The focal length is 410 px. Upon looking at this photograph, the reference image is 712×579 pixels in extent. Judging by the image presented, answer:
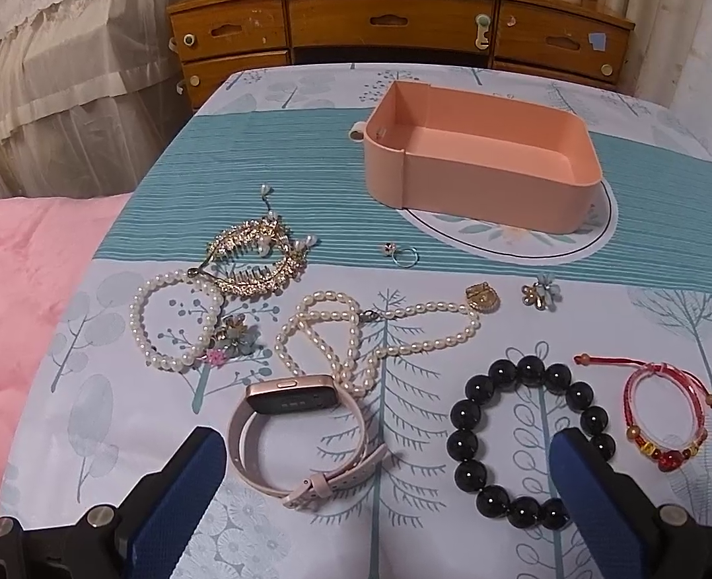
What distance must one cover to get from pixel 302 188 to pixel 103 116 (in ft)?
3.545

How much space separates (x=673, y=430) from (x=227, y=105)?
1.742 ft

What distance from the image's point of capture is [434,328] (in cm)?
22.5

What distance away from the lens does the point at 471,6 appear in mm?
744

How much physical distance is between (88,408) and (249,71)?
0.501 m

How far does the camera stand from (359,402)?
201mm

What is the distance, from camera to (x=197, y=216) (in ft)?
1.002

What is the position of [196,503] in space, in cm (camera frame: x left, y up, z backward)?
(4.2, -5.4, -8.8)

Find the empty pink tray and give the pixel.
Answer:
[486, 158]

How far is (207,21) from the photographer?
847 mm

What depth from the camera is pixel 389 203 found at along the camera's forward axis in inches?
11.55

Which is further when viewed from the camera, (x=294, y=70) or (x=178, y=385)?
(x=294, y=70)

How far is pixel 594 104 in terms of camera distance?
1.405 ft

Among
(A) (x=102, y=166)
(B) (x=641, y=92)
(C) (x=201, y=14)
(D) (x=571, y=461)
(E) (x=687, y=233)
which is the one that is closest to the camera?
(D) (x=571, y=461)

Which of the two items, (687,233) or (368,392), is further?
(687,233)

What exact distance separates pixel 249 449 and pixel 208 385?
46 millimetres

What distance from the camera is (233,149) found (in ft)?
1.208

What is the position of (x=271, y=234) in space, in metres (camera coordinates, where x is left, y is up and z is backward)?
(0.060, 0.038, -0.280)
